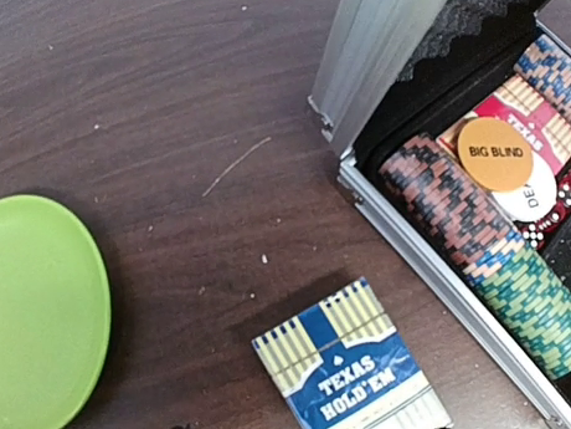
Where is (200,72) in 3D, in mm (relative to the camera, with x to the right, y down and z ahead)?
(-60, -100, 280)

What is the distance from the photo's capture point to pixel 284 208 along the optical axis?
24.3cm

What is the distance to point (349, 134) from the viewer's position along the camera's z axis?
19.2 centimetres

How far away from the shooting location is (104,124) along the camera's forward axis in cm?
26.9

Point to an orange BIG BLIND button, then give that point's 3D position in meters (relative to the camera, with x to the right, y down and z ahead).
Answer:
(505, 156), at (0.125, -0.035, 0.214)

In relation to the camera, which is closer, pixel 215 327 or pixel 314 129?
pixel 215 327

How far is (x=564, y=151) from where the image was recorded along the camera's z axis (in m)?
0.22

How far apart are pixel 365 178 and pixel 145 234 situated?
5.17 inches

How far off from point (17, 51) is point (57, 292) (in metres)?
0.23

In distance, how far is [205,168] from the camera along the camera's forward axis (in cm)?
25.4

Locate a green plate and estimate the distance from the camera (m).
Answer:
(16,316), 0.221 m

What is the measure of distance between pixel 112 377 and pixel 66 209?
0.365 feet

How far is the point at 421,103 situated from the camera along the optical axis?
0.723ft

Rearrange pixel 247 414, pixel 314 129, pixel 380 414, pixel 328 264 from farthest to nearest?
pixel 314 129
pixel 328 264
pixel 247 414
pixel 380 414

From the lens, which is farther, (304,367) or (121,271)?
(121,271)

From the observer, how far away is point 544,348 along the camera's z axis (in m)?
0.17

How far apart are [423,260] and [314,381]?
0.08 m

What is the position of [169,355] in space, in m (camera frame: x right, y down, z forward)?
(-0.065, 0.077, 0.216)

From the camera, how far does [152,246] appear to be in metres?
0.24
